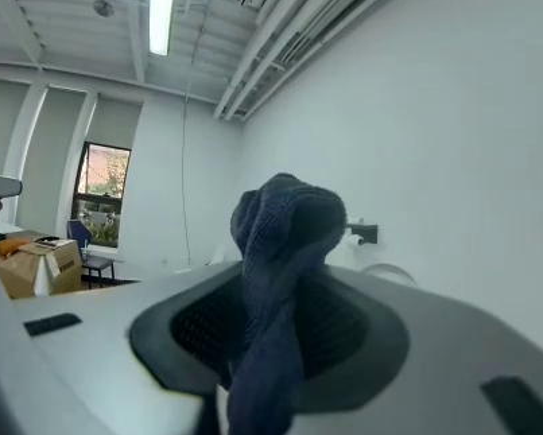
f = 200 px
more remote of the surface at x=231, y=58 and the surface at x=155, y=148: the surface at x=155, y=148
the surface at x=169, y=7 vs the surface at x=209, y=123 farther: the surface at x=209, y=123
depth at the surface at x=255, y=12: 1.2 m
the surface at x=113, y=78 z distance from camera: 1.8 m
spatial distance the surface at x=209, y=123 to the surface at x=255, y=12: 1.8 m
